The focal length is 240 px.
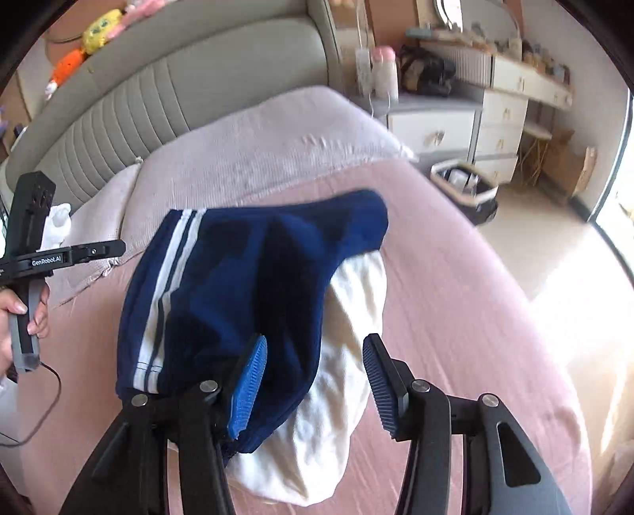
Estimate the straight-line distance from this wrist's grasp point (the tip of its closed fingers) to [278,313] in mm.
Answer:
39

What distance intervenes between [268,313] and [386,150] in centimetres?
43.8

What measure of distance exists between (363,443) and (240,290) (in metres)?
0.18

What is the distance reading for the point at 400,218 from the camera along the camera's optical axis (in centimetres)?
34.9

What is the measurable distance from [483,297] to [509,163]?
44.40 inches

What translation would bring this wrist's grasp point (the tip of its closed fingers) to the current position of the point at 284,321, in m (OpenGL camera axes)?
(-0.022, 0.007, -0.023)

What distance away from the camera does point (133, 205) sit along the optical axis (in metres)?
0.47

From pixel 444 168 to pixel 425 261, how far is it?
0.69m

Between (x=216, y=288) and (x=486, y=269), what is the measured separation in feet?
1.05

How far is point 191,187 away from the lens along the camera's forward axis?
0.45m

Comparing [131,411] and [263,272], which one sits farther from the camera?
[263,272]

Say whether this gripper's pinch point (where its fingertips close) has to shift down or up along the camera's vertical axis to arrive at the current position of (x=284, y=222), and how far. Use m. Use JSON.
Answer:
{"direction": "up", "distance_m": 0.077}

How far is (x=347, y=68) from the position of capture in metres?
0.61

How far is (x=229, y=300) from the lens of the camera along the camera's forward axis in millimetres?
165

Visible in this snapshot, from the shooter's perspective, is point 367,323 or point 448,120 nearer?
point 367,323

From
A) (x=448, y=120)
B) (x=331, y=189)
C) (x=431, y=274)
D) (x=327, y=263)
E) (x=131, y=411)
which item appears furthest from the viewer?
(x=448, y=120)

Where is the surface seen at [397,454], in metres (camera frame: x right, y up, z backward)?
(0.078, -0.175, -0.181)

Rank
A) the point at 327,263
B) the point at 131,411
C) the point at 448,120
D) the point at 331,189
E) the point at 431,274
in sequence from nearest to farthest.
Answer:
the point at 131,411
the point at 327,263
the point at 431,274
the point at 331,189
the point at 448,120

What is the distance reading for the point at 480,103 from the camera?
23.50 inches

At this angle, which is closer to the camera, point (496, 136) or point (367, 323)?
point (367, 323)

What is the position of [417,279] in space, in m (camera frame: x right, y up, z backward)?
(0.124, -0.005, -0.286)

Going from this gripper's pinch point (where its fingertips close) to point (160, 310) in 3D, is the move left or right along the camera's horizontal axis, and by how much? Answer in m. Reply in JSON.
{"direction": "left", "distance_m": 0.146}

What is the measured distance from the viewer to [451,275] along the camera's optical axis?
0.28m

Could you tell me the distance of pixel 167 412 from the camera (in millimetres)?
62

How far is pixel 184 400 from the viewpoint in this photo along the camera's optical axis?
0.07m

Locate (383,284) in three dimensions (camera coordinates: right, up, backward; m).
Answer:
(0.052, -0.008, -0.188)

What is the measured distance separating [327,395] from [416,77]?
0.96 m
